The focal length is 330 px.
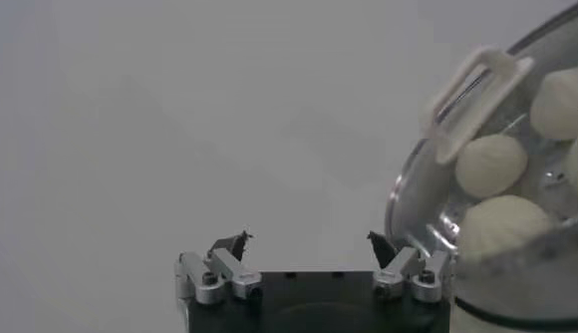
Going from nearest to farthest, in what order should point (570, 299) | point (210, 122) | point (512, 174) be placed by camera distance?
point (570, 299), point (512, 174), point (210, 122)

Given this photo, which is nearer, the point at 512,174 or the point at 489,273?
the point at 489,273

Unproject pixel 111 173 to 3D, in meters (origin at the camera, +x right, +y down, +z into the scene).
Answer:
(-0.247, 0.010, 0.454)

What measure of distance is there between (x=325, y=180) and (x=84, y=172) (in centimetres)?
33.6

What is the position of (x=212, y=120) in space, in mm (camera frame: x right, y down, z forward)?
(-105, -63, 450)

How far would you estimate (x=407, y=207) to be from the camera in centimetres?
36.2

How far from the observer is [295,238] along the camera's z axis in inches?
18.96

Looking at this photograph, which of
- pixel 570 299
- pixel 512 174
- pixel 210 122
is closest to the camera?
pixel 570 299

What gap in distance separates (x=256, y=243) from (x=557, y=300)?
14.09 inches

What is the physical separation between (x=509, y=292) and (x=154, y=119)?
1.401 ft

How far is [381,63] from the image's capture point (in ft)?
1.470

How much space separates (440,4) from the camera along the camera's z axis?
1.441ft

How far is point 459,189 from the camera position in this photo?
0.369 meters

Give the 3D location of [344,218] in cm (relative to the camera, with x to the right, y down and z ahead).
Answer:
(8.1, 7.7, 48.1)

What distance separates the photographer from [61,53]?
16.83 inches

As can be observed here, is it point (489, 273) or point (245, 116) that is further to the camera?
point (245, 116)

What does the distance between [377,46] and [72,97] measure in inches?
16.41

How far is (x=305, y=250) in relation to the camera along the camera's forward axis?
0.485m

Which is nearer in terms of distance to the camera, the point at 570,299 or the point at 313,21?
the point at 570,299

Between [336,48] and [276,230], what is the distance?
26.9cm

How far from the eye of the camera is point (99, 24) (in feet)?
1.393

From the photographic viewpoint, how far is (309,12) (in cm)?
43.4

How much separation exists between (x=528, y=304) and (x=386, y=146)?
294 mm
